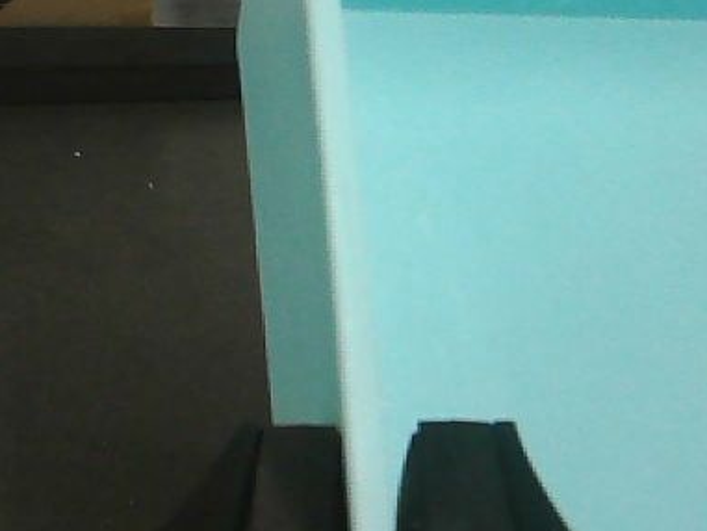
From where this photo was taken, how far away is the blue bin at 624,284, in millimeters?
221 mm.
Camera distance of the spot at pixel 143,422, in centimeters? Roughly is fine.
59 cm.
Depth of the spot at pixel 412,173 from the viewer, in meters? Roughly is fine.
0.22 m.
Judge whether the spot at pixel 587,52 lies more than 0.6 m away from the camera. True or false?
False.
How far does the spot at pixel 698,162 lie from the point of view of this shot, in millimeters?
238 mm.
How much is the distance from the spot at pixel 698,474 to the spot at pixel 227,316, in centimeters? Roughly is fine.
49 cm.
